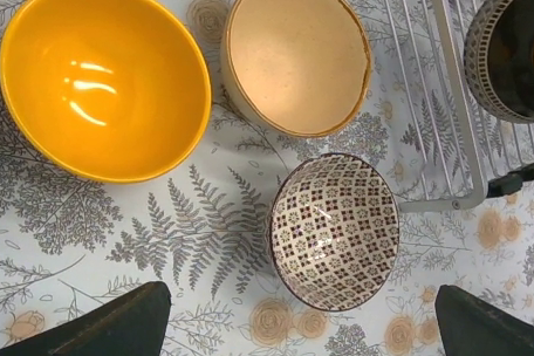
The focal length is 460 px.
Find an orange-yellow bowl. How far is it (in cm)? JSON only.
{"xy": [105, 82], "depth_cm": 28.4}
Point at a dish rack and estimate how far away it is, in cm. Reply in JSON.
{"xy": [470, 163], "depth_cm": 36.7}
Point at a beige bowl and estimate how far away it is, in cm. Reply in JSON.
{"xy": [295, 47], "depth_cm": 34.1}
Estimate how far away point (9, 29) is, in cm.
22.7
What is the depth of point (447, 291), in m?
0.141
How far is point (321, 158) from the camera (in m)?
0.327
